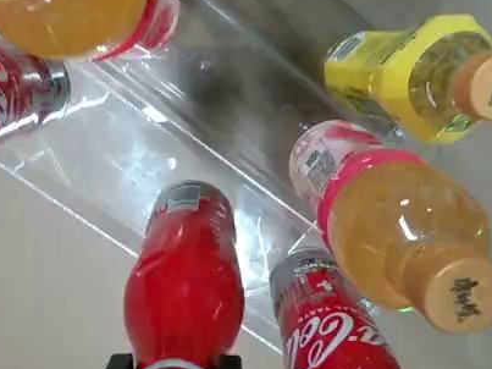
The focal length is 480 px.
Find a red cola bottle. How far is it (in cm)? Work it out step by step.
Position in the image: (184, 291)
Edges: (128, 331), (237, 331)
Size in pixels = 237 - 128 = 109 px
Physical size ~ 3.7 cm
Distance = focal length * physical size / size in pixels = 480 * 3.7 / 109 = 16.3 cm
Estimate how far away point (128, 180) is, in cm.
44.5
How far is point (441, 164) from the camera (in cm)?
43.9
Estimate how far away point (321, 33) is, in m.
0.40
